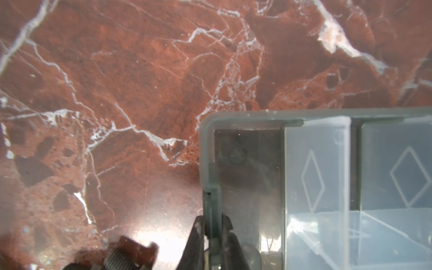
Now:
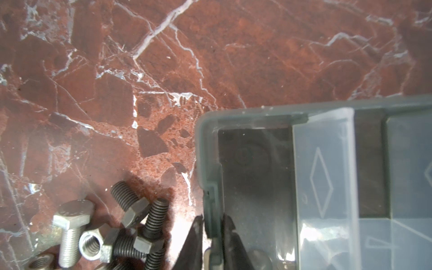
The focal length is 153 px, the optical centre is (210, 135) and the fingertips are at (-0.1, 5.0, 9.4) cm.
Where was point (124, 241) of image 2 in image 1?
out of view
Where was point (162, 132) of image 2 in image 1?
[43, 156]
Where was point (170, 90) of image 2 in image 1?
[42, 110]
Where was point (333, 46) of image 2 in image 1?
[194, 41]
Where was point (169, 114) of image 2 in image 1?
[47, 136]
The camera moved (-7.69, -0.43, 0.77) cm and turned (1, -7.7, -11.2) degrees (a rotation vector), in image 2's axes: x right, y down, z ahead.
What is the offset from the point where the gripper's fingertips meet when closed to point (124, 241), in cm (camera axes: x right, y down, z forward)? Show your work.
Same point in image 1: out of view, so can't triangulate
Estimated depth ≈ 12.9 cm
Right of the camera ≈ -7.3 cm
Down from the camera ≈ 8.3 cm
From the fingertips = (right, down, depth) − fingertips = (-7.3, 8.3, 12.9) − (-0.1, 5.0, 9.4) = (-7.2, 3.3, 3.5) cm
Between the fingers? no
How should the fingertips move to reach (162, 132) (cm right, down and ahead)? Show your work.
Same point in image 1: (43, 156)
Lens distortion: small
With the camera's turn undone = (43, 156) rotated by (-1, 7.7, 11.2) degrees = (81, 129)
Disparity in x = 81 − 162 = -81 px
Pixels from centre = 81 − 210 = -129 px
Depth = (focal length × move right − pixels from centre × move ahead) ÷ disparity = (153 × (-7.69) − (-129) × 0.77) ÷ (-81) = (-1176.57 − (-99.33)) ÷ (-81) = -1077.24 ÷ (-81) = 13.3 cm
Right of the camera = (x − centre x) × depth ÷ focal length = (162 − 210) × 13.3 ÷ 153 = -4.2 cm
Down from the camera = (y − centre y) × depth ÷ focal length = (132 − 135) × 13.3 ÷ 153 = -0.3 cm
From the fingertips = (right, down, depth) − fingertips = (-4.2, -0.3, 13.3) − (-0.1, 5.0, 9.4) = (-4.1, -5.3, 3.9) cm
Between the fingers? no
